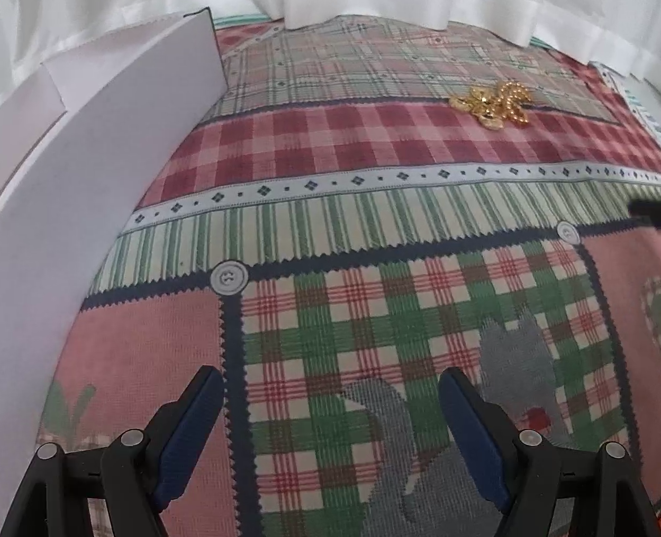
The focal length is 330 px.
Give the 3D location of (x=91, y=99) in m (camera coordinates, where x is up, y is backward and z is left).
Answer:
(0.107, -0.142, 0.148)

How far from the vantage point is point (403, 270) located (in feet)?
0.613

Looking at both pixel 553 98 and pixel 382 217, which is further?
pixel 553 98

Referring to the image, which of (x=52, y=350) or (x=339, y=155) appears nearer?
(x=52, y=350)

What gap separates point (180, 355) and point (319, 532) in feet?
0.393

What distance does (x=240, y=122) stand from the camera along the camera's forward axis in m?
0.257

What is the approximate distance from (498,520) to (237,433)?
146 mm

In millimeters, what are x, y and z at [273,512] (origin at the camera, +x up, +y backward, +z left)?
(-118, -124, 27)

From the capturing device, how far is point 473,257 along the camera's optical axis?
0.190 meters

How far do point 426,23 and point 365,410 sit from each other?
0.494 meters

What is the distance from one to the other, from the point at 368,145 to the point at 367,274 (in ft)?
0.364

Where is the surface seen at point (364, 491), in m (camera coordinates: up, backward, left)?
(-0.106, -0.130, -0.017)

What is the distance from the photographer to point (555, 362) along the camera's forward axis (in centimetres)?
15.5

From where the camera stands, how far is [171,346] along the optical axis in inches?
6.57

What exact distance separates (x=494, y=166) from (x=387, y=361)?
6.95 inches

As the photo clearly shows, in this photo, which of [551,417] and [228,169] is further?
[228,169]

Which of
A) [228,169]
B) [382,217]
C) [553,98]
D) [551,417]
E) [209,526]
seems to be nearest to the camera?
[209,526]

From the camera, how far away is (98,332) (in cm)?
17.0

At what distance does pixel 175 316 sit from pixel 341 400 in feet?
0.348

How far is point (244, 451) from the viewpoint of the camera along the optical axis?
0.141 meters

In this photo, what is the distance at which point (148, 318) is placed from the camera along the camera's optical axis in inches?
6.88

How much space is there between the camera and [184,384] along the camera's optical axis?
0.514 feet

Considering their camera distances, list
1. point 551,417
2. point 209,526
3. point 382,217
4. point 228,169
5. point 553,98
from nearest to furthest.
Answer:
point 209,526
point 551,417
point 382,217
point 228,169
point 553,98
